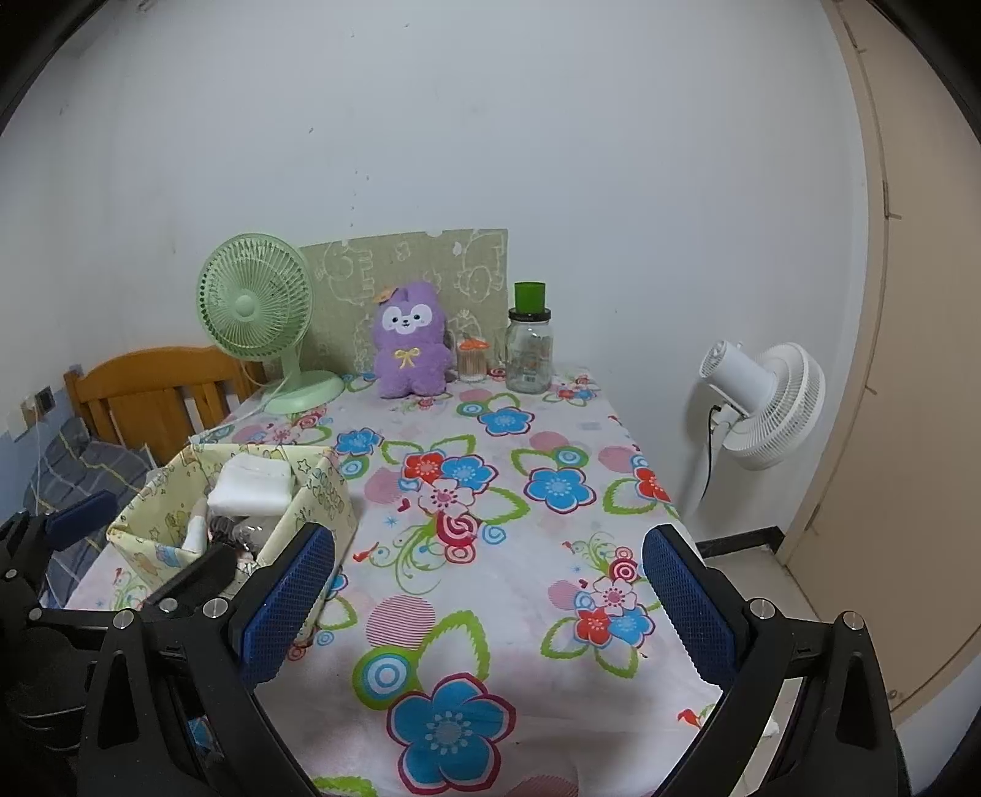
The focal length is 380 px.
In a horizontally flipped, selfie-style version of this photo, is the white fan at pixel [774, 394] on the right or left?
left
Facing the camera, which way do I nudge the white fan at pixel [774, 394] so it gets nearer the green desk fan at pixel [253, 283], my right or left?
right
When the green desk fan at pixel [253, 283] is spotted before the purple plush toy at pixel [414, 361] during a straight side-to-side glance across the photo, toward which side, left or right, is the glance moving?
right
